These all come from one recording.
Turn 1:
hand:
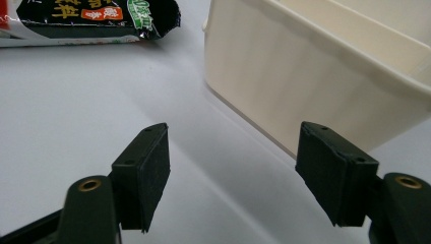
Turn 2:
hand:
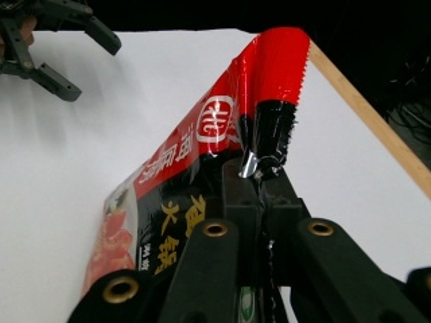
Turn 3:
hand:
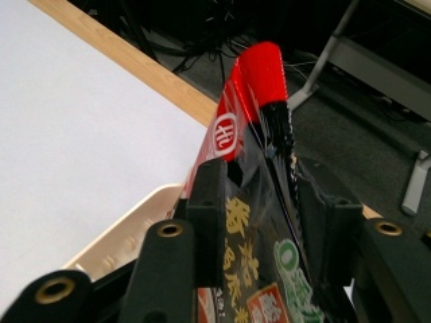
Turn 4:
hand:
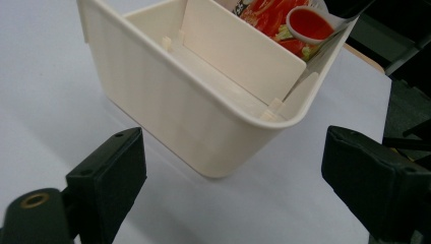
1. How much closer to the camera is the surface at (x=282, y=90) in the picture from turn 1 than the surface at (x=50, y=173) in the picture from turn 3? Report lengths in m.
0.200 m
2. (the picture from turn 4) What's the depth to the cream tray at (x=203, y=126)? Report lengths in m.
~0.113 m
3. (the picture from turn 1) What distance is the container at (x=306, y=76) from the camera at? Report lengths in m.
~0.110 m
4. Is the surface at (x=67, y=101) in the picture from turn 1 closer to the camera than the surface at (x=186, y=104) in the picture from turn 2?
yes
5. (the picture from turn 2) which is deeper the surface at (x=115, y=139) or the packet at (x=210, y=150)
the surface at (x=115, y=139)
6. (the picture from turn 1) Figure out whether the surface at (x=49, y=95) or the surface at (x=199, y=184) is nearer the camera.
the surface at (x=199, y=184)
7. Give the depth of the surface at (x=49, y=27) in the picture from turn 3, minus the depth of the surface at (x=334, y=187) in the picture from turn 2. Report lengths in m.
0.125 m
